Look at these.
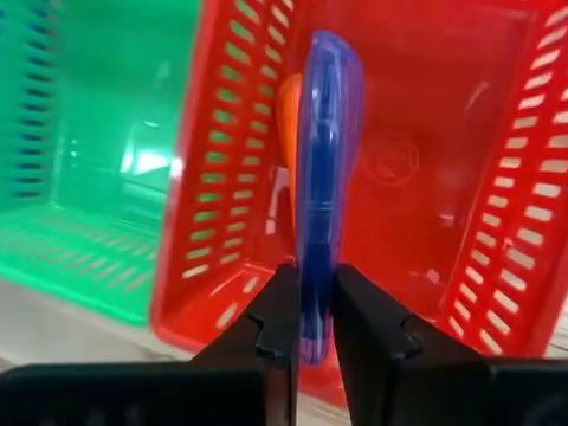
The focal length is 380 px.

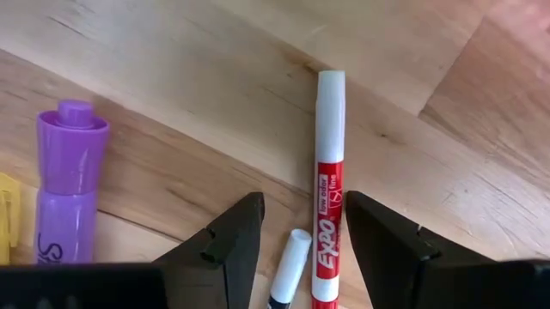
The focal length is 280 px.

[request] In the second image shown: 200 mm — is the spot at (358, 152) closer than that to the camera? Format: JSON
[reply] {"result": true}
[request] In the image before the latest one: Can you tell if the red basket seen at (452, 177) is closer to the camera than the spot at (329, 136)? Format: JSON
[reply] {"result": false}
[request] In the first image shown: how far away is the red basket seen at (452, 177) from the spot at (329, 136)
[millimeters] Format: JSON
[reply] {"result_mm": 85}
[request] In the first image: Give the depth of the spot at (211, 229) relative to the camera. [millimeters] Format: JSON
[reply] {"result_mm": 144}
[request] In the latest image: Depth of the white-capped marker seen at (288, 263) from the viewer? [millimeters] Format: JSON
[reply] {"result_mm": 100}
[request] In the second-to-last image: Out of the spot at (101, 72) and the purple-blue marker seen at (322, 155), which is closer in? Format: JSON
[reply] {"result": "purple-blue marker seen at (322, 155)"}
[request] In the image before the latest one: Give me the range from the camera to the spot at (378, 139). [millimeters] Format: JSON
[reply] {"result_mm": 157}
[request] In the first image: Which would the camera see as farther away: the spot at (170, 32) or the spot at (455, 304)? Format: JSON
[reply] {"result": "spot at (170, 32)"}
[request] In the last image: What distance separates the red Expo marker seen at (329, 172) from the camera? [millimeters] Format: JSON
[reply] {"result_mm": 87}
